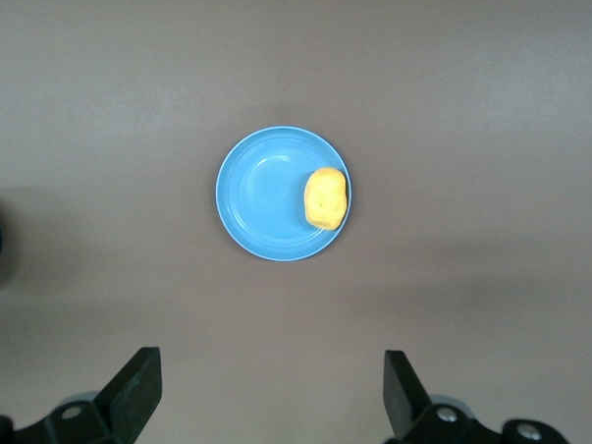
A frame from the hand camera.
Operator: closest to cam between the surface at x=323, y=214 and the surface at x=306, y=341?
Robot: The surface at x=323, y=214.
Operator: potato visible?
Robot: Yep.
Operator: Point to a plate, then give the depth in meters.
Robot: x=265, y=192, 0.579 m
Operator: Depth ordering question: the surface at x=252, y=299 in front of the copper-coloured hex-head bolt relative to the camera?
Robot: I can't find the copper-coloured hex-head bolt in this picture.
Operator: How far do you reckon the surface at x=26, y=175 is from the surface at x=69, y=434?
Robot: Roughly 0.620 m.
